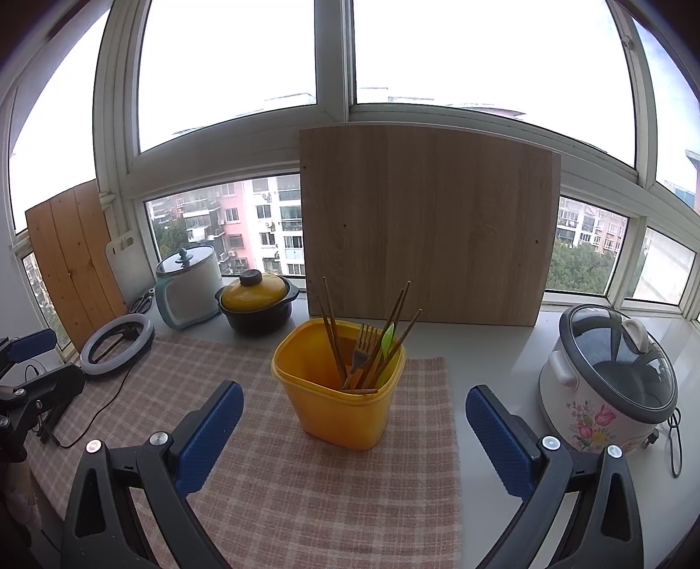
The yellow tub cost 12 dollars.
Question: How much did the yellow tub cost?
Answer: 12 dollars

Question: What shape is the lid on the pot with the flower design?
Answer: The lid is round and slightly domed.

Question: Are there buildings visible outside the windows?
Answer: Yes, there are.

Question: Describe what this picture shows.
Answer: A robot's grippers reach over a counter by a window, where a yellow tub of utensils stands on a checked cloth among cooking pots and wooden boards.

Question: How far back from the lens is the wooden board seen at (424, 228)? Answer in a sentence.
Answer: Relative to the camera, the wooden board seen at (424, 228) sits at a depth of 19.7 inches.

